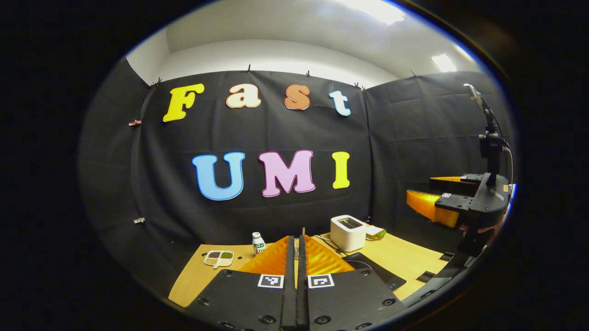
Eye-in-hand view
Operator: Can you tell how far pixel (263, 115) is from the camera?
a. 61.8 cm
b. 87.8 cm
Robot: b.
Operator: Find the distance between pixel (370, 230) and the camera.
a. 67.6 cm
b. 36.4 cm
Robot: a.
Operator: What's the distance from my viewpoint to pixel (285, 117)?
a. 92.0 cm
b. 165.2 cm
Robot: a.
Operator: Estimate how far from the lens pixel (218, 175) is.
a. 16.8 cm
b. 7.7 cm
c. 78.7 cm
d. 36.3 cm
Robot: c.
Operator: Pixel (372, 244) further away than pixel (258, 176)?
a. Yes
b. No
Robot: b.
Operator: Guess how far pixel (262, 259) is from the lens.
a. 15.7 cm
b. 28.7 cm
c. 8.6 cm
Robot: c.
